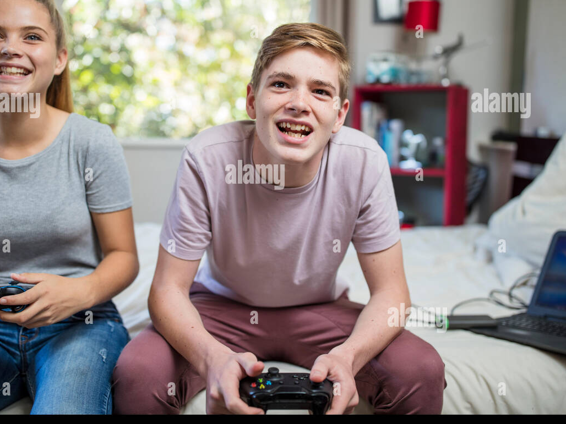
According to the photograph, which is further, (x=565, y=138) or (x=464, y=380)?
(x=565, y=138)

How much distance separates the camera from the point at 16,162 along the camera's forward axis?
3.62 ft

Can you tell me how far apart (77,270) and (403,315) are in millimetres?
653

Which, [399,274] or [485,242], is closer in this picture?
[399,274]

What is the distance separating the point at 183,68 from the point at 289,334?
281 cm

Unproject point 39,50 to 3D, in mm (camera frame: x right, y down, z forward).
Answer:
(-472, -313, 1089)

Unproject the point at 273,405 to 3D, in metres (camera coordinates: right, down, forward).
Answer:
(-0.01, 0.29, 0.87)

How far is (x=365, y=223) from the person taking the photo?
118 centimetres

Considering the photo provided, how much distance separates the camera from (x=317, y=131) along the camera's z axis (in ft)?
3.49

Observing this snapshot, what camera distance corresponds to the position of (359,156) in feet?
3.90

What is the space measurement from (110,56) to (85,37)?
0.19 m

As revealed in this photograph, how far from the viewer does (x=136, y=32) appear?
11.7ft

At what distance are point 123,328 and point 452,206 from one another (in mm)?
2167

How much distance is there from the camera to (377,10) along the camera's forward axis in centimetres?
320

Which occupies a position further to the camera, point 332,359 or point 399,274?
point 399,274

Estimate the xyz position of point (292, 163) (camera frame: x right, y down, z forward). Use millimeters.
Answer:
(16, -90, 1053)

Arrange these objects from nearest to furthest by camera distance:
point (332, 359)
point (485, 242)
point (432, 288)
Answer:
point (332, 359), point (432, 288), point (485, 242)

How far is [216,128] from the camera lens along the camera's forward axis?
3.95ft

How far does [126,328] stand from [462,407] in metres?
0.77

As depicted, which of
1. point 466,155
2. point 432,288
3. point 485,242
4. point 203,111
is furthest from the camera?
point 203,111

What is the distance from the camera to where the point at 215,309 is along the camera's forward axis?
1235 mm

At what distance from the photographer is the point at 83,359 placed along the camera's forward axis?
3.30ft

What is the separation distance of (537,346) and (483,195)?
204cm
